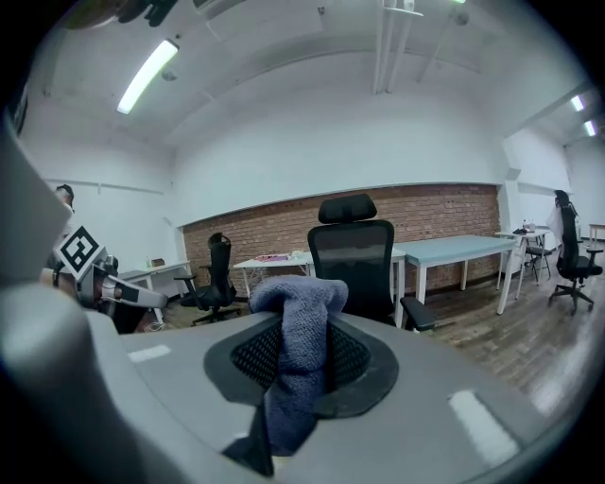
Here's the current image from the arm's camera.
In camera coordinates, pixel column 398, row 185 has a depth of 138.2 cm.
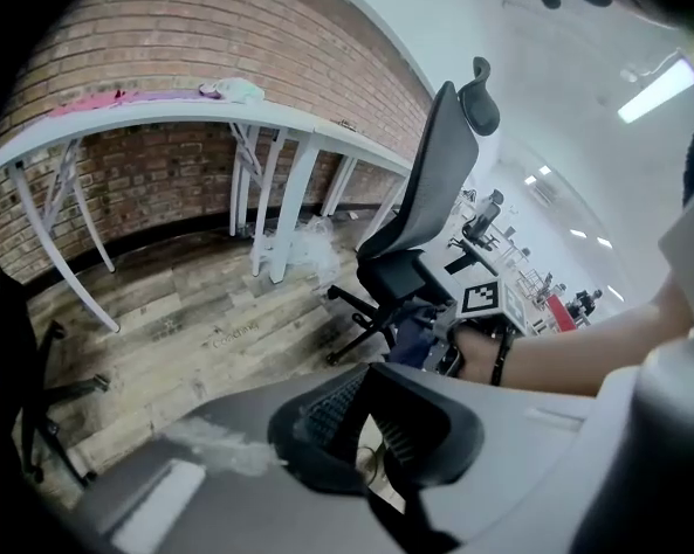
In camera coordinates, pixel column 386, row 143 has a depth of 136.8 cm.
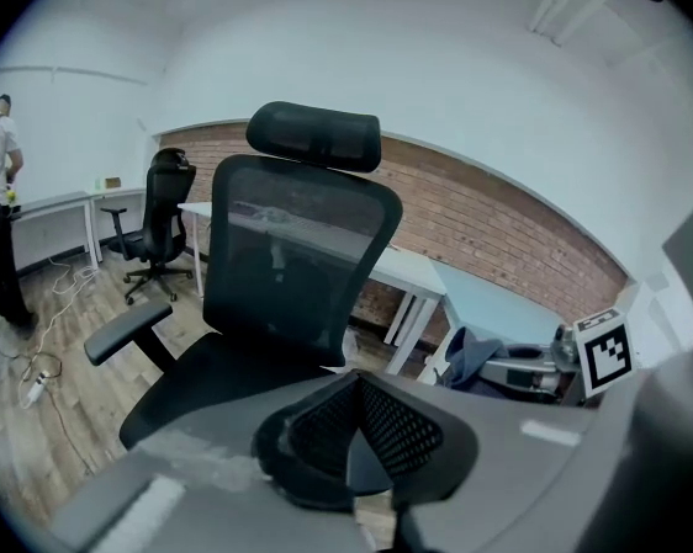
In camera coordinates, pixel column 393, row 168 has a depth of 107.1 cm.
